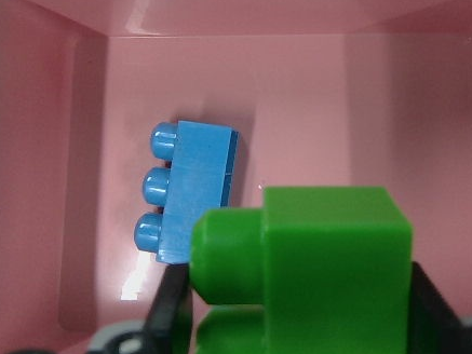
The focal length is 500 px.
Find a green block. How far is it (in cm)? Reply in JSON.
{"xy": [320, 257], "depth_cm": 12.7}
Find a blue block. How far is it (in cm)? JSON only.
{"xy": [192, 187], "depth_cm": 33.5}
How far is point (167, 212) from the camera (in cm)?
33.4
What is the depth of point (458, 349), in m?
0.110
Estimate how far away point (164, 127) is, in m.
0.349
